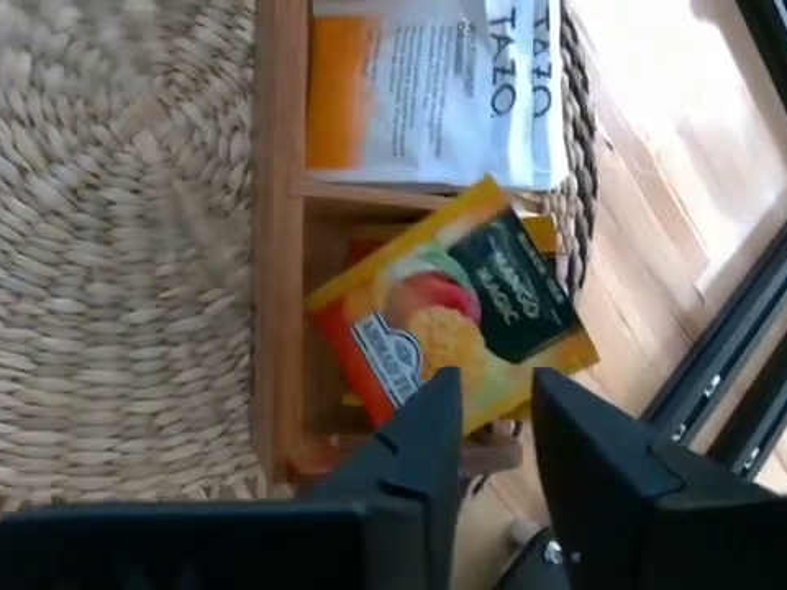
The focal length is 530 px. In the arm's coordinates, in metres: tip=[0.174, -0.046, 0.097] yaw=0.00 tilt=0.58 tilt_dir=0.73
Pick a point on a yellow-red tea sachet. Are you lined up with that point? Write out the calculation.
Yellow-red tea sachet: at (459, 312)
Spot straight below the gripper: (406, 360)
Gap right in the image ≈ 0.013 m
Gap up in the image ≈ 0.015 m
Image right, in the arm's axes = (cos(yaw), sin(yaw)) = (cos(0.00), sin(0.00)) = (1.000, 0.000)
Image up, in the arm's axes = (-sin(yaw), cos(yaw)) = (0.000, 1.000)
Move = gap right · image right + gap up · image up = 0.013 · (1.000, 0.000) + 0.015 · (0.000, 1.000) = (0.013, 0.015) m
Target = tip + move = (0.174, -0.046) + (0.013, 0.015) = (0.187, -0.031) m
Length of the move = √(0.013² + 0.015²) = 0.01985 m
Lined up (within 0.02 m)? 0.01985 < 0.02, so yes
